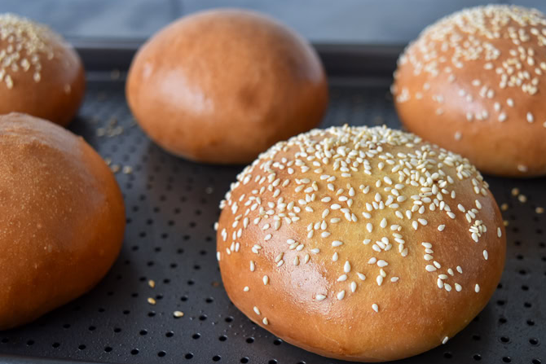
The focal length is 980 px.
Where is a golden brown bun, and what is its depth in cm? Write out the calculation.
Pixel: (351, 195)
Endpoints: (217, 234), (503, 253)
Size in pixels = sqrt((503 - 217)^2 + (253 - 234)^2) = 287 px
Physical size: about 9.8 cm
Depth = focal length * physical size / size in pixels = 980 * 9.8 / 287 = 33.5 cm
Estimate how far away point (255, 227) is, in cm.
34.4
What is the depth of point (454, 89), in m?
0.428
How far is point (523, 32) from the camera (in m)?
0.433
